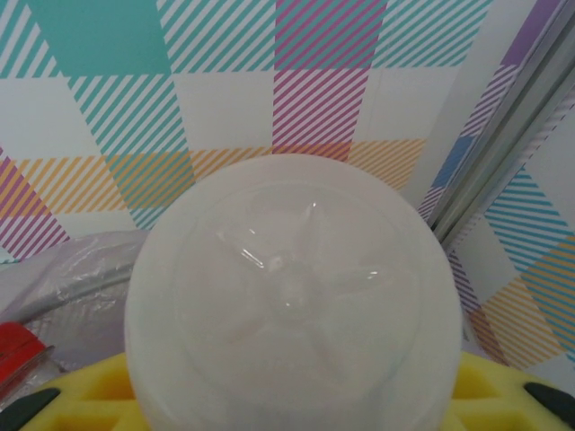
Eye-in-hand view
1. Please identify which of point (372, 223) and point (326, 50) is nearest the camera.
point (372, 223)
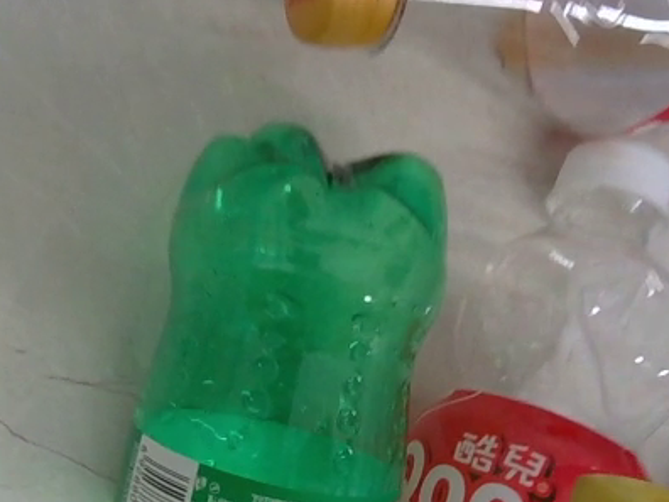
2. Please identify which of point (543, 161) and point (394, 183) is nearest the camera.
point (394, 183)
